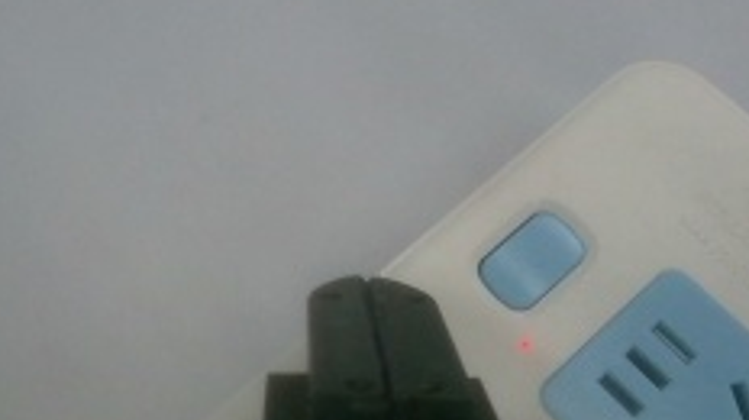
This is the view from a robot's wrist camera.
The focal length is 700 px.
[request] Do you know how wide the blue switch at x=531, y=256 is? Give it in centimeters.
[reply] My estimate is 1.1cm.
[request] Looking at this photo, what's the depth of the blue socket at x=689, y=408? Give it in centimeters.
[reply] 11.0cm, roughly.
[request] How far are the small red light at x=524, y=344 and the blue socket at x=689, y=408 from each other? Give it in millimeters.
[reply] It comes to 27mm.
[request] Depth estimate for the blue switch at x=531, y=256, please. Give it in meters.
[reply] Its depth is about 0.119m.
